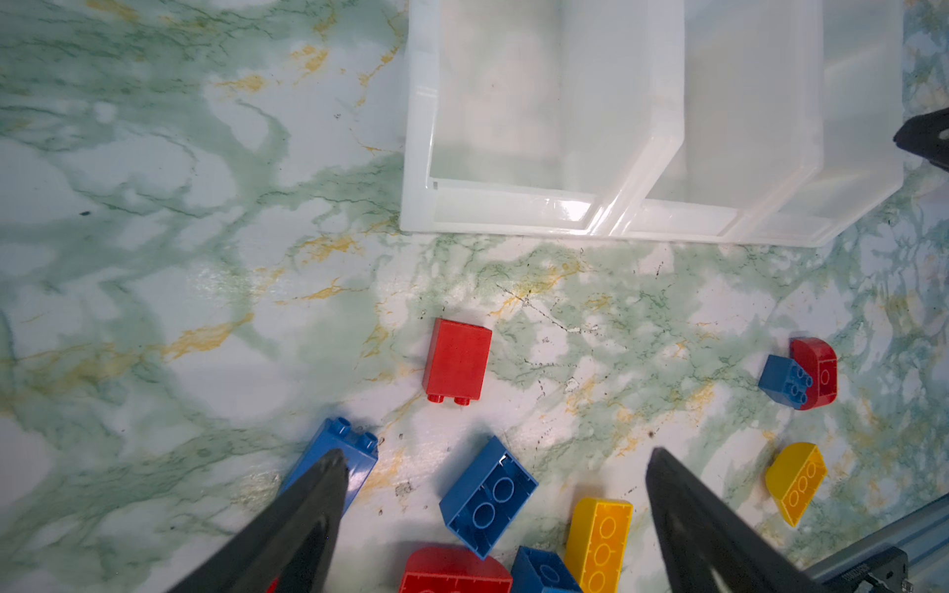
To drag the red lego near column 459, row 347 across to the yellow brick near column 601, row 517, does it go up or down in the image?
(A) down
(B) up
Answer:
(A)
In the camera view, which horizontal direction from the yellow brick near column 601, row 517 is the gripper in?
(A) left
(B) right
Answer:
(A)
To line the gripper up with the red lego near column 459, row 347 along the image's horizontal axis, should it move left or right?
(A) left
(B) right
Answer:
(A)
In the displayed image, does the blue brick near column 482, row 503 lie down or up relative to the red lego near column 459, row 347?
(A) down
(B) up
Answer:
(A)
